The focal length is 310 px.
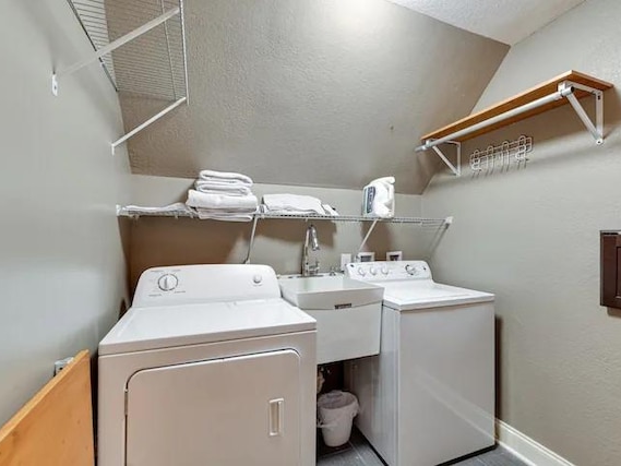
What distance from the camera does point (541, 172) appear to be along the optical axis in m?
1.72

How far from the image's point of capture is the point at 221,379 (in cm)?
116

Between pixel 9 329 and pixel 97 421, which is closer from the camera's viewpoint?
pixel 9 329

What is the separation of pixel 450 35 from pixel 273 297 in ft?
6.12

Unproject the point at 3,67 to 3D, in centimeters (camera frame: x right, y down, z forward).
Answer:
(-64, -35, 68)

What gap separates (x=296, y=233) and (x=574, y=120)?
5.81ft

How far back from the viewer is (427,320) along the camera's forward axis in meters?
1.68

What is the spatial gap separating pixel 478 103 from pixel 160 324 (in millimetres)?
2410

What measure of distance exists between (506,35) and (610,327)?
1742mm

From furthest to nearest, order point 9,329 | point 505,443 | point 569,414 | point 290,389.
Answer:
point 505,443 → point 569,414 → point 290,389 → point 9,329

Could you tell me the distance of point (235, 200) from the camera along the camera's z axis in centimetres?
184

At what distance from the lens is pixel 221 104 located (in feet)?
5.88

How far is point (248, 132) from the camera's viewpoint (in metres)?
1.96

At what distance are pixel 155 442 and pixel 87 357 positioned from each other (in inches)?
14.8

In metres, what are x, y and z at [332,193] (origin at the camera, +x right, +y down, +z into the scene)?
(0.18, -0.31, 2.45)

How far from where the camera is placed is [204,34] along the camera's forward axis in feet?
5.02

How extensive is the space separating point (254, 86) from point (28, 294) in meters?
1.43

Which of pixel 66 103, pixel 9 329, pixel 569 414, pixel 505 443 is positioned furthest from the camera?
pixel 505 443

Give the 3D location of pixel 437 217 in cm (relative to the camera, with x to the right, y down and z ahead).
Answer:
(105, -13, 252)

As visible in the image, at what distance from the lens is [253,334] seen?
122cm

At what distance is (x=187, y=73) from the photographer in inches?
63.6

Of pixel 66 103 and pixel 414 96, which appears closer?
pixel 66 103

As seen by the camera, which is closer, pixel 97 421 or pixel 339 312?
pixel 97 421
